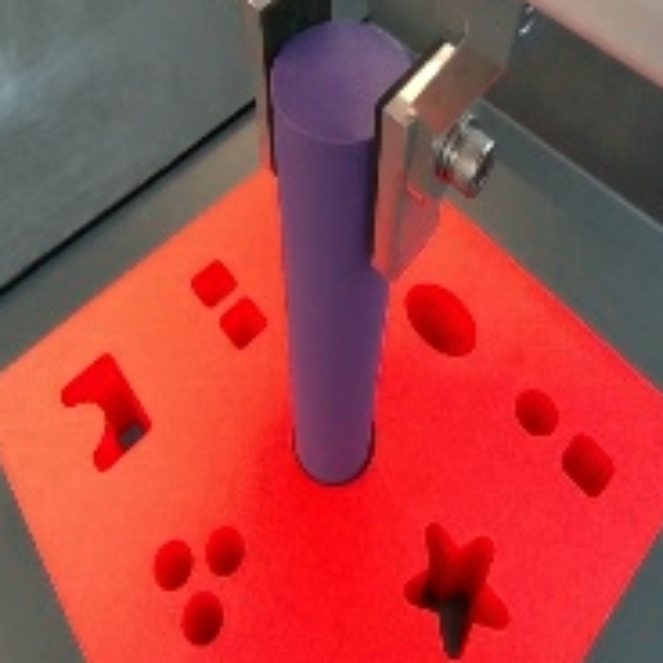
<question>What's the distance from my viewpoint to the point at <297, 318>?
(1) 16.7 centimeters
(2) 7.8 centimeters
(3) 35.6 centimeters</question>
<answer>(1)</answer>
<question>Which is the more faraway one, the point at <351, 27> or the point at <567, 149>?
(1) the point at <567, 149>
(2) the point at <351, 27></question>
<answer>(1)</answer>
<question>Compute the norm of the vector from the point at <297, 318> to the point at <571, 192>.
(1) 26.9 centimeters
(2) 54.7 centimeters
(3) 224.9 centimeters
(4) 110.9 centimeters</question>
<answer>(1)</answer>
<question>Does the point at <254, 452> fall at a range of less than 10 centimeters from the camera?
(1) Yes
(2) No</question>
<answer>(2)</answer>
